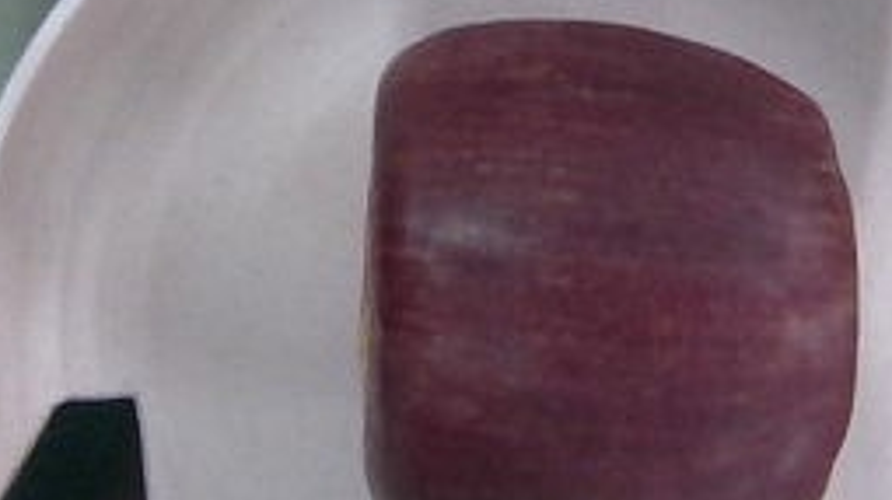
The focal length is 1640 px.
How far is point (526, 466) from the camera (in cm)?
19.8
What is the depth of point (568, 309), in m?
0.195
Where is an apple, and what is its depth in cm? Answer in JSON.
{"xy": [610, 281], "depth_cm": 19.6}
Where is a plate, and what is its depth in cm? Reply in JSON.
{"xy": [211, 124], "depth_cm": 26.0}
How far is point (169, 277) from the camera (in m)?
0.266
